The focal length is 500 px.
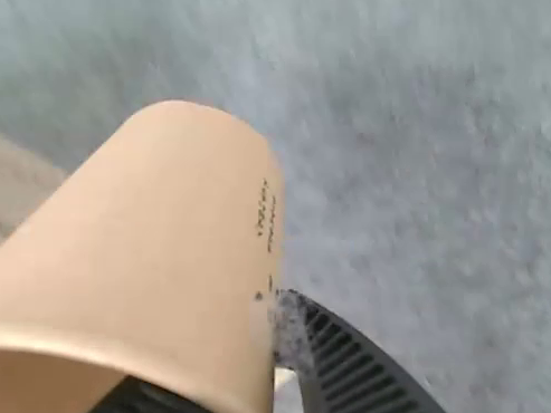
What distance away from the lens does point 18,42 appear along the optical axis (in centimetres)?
35.4

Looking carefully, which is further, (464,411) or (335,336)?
(464,411)

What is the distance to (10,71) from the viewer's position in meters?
0.350

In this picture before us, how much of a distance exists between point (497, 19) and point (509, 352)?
20.7cm

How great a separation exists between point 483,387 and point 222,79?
0.245m

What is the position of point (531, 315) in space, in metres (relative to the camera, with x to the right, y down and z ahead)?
(0.148, 0.063, 0.281)

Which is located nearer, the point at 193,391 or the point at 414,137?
the point at 193,391

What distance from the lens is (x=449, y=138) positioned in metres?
0.306

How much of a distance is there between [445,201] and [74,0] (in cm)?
27.8

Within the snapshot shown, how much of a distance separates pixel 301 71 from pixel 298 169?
0.064 metres

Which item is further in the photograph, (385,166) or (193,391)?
(385,166)

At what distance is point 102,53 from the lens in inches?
13.59

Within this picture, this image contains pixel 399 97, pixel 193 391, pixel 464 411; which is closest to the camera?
pixel 193 391

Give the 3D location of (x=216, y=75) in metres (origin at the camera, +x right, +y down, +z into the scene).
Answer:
(-0.038, -0.085, 0.333)

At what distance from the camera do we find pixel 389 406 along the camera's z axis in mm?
87

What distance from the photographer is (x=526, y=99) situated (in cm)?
30.6

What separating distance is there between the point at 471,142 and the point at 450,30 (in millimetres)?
75

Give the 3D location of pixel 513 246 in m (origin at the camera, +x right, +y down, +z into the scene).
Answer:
(0.141, 0.024, 0.290)

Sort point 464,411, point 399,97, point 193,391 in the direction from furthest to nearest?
point 399,97 → point 464,411 → point 193,391

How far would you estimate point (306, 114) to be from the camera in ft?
1.051

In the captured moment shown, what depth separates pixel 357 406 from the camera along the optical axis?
0.289ft

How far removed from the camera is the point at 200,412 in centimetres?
9.0

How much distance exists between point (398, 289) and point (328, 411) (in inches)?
8.45
